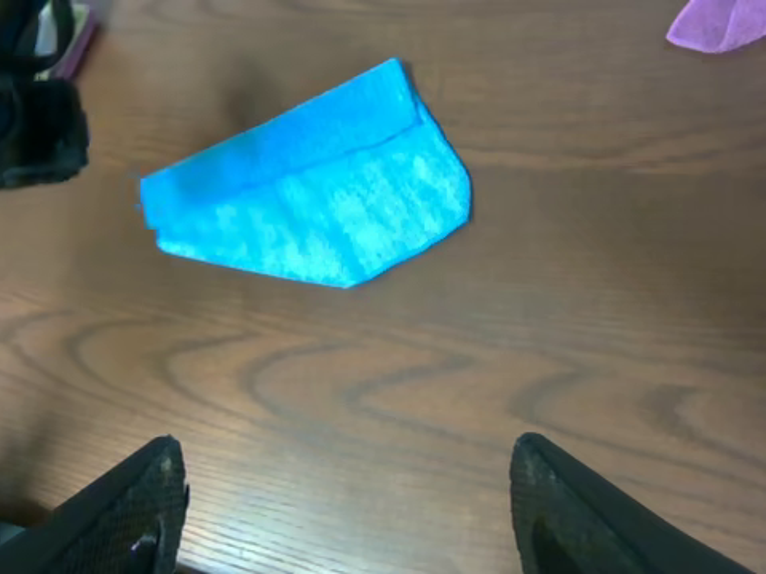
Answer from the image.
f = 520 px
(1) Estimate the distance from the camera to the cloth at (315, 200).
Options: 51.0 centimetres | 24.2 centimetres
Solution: 51.0 centimetres
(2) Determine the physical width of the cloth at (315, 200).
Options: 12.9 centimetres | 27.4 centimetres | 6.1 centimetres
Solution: 27.4 centimetres
